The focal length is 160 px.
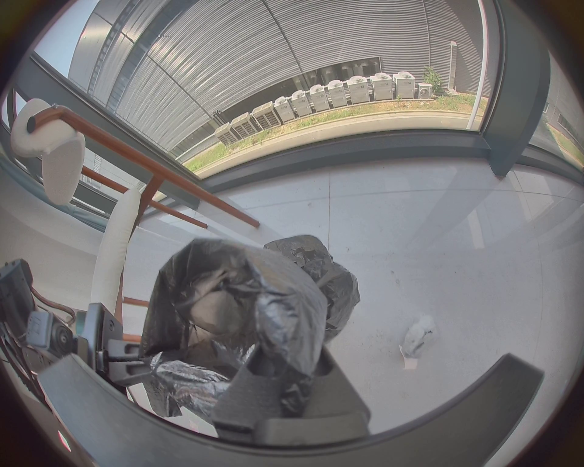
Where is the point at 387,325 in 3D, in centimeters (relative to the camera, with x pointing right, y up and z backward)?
(25.0, -23.5, -33.5)

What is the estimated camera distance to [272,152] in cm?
65.7

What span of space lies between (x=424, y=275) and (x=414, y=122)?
1.668 ft

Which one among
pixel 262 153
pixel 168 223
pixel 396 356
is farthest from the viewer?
pixel 168 223

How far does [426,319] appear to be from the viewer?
29.0 cm

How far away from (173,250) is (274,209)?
2.520ft

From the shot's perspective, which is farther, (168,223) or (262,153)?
(168,223)

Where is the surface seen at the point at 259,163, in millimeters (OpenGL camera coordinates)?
(-143, 319, -671)

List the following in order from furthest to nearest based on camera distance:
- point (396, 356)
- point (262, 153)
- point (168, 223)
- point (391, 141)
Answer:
1. point (168, 223)
2. point (262, 153)
3. point (391, 141)
4. point (396, 356)

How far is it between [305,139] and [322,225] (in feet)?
1.187

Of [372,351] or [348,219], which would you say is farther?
[348,219]

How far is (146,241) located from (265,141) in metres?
1.460

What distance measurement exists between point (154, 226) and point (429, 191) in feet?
6.109

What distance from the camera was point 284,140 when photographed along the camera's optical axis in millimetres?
597

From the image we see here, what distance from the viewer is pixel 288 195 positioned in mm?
606

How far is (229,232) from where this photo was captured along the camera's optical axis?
0.680 metres

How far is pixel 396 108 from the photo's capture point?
381mm

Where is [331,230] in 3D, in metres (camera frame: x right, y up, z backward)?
(0.126, 0.012, -0.489)

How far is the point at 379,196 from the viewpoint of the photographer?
45.5cm

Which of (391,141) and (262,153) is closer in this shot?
(391,141)

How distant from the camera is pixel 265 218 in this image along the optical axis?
2.021 ft

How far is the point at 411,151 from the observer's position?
1.376 ft

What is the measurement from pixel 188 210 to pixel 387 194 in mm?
1092
